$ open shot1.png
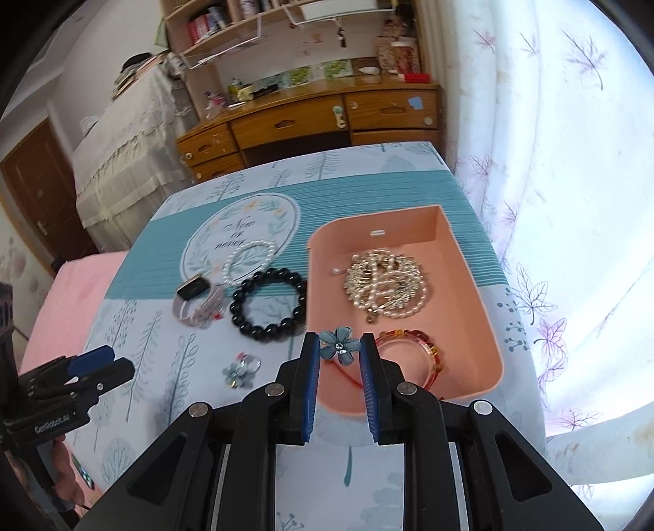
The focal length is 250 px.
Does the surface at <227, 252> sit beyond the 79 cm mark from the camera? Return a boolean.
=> False
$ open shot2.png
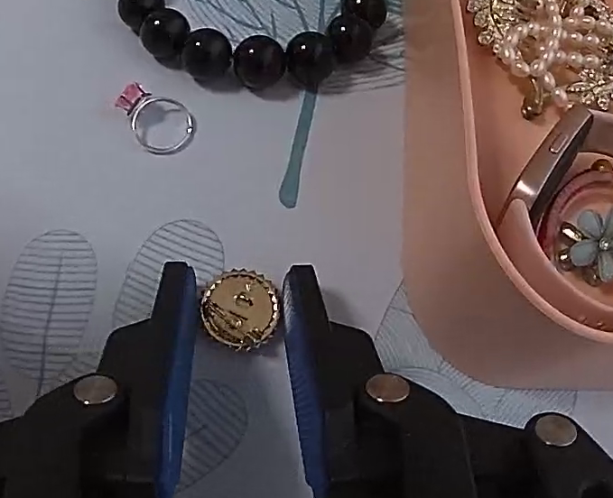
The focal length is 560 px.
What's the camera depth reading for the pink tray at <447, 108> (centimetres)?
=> Depth: 12.0 cm.
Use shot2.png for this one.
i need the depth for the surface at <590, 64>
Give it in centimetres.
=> Approximately 16.4 cm.
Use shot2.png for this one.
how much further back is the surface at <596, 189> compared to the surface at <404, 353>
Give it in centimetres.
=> Depth difference is 2.2 cm.
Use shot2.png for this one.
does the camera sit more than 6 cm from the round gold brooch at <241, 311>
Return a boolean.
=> True
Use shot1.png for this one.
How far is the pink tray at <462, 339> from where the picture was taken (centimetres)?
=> It's roughly 19.0 cm from the lens.
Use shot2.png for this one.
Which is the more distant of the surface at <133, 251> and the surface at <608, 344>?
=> The surface at <133, 251> is more distant.
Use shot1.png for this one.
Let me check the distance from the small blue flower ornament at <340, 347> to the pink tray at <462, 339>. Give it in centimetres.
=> Roughly 12.1 cm in a straight line.
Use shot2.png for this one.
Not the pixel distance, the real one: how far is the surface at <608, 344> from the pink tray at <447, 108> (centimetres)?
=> It comes to 6.2 cm.
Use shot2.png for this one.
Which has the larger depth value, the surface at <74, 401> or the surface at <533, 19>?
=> That's the surface at <533, 19>.
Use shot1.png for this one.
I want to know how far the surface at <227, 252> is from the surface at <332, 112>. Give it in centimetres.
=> It comes to 75.4 cm.
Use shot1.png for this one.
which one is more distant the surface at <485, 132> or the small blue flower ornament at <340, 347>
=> I think the surface at <485, 132>.
